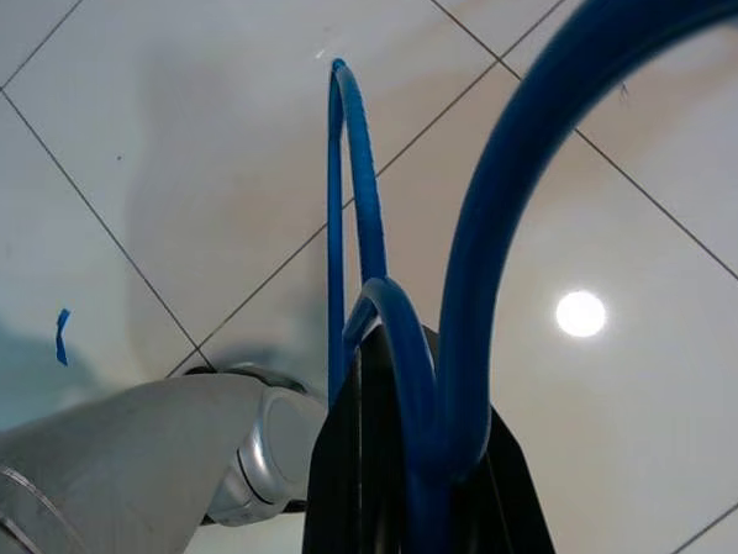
I'm trying to tell which is farther from the camera, the surface at (456, 416) or the surface at (474, 62). The surface at (474, 62)
What depth does the camera see the surface at (372, 300) at? 90 millimeters
Distance of the surface at (435, 136) from camera < 800 millimeters? True or false? True
Can you tell me which is farther away, the surface at (330, 15) or the surface at (597, 318)? The surface at (330, 15)
what is distance of the surface at (568, 300) to the camera 602 millimeters
What is the Euclidean distance between the surface at (435, 136) and the surface at (568, 300)? 263 millimeters
Please estimate how far the surface at (372, 300) lies from the surface at (330, 15). 714 millimeters
